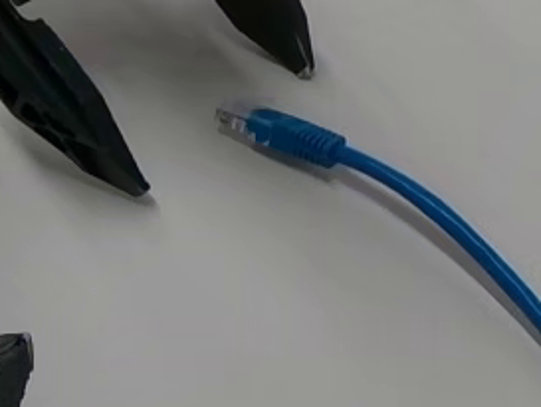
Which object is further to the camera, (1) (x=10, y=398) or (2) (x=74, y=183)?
(2) (x=74, y=183)

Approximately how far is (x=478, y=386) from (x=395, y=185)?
0.201ft

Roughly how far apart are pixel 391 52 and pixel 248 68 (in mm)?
48

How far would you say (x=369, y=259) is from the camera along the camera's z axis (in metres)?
0.208

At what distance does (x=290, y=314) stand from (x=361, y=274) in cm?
2.2

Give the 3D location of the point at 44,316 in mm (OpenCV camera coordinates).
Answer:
(-58, 29, 195)

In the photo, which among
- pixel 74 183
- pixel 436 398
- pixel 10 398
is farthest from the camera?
pixel 74 183

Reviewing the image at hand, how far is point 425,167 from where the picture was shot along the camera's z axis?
0.231 meters

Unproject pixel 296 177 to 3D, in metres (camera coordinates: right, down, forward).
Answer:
(0.007, -0.007, 0.229)

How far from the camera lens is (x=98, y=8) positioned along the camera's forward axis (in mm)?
287

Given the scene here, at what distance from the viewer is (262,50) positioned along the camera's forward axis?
10.67 inches

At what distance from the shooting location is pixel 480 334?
0.628 feet

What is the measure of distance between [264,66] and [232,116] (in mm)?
31

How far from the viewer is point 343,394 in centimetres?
17.9

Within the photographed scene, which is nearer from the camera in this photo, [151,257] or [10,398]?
[10,398]

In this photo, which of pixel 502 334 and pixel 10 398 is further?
pixel 502 334

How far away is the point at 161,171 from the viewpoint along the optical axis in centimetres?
23.0

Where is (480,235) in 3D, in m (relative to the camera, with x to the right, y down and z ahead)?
(0.056, 0.009, 0.213)

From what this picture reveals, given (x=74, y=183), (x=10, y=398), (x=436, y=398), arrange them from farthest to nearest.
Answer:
(x=74, y=183), (x=436, y=398), (x=10, y=398)

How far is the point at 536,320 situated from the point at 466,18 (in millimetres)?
128

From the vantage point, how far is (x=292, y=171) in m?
0.230

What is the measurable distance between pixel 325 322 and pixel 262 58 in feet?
0.355

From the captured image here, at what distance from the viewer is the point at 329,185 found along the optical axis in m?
0.226
